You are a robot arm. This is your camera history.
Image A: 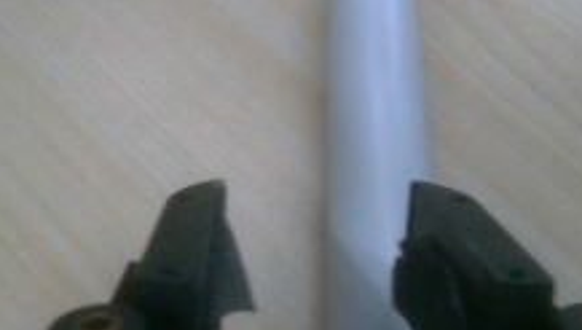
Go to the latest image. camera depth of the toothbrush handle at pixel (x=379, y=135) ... 14.7 cm
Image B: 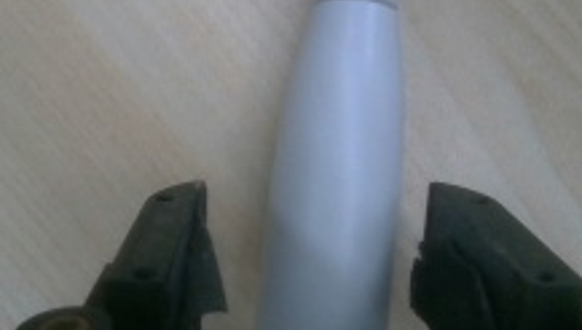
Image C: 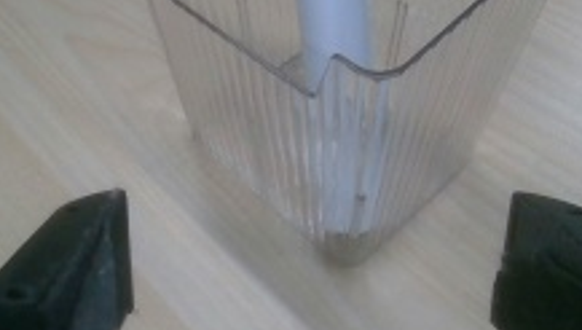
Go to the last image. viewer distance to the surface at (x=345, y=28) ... 19.2 cm
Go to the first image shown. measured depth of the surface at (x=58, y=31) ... 17.1 cm
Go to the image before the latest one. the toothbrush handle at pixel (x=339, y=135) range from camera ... 11.2 cm
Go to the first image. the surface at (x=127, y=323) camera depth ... 6.5 cm
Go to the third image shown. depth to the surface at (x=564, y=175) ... 24.9 cm
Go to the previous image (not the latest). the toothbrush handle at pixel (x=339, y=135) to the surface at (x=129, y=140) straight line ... 4.5 cm
